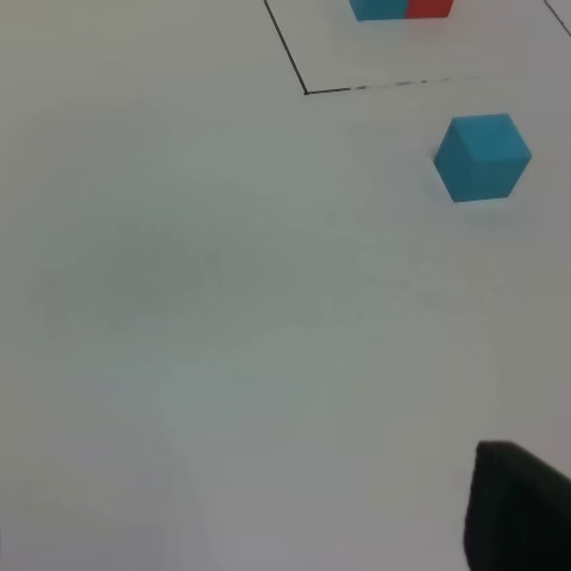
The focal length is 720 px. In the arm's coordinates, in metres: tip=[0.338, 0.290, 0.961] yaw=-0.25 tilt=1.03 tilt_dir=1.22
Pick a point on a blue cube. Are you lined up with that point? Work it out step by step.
Blue cube: at (482, 156)
Going straight down, the gripper lands: below the image
Error right in the image ~ 0.189 m
Error up in the image ~ 0.273 m
Image right, in the arm's axes = (cos(yaw), sin(yaw)) = (cos(-0.25), sin(-0.25)) = (0.969, -0.247)
Image up, in the arm's axes = (-sin(yaw), cos(yaw)) = (0.247, 0.969)
Move = error right * image right + error up * image up = 0.189 * (0.969, -0.247) + 0.273 * (0.247, 0.969) = (0.251, 0.218) m
New position = tip + move = (0.338, 0.290) + (0.251, 0.218) = (0.589, 0.508) m
Distance to move = sqrt(0.251**2 + 0.218**2) = 0.332 m
Lined up (within 0.02 m)? 0.332 >= 0.02, so no
